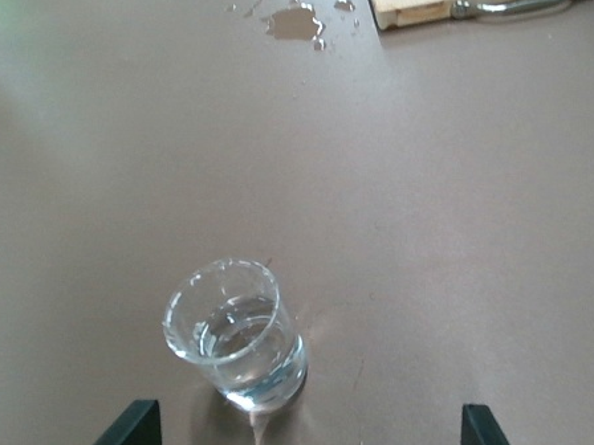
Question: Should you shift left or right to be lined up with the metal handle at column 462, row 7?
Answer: right

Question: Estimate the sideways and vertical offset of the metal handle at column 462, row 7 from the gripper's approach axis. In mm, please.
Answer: right: 104, up: 208

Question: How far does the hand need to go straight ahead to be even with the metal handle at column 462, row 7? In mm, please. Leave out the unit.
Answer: 273

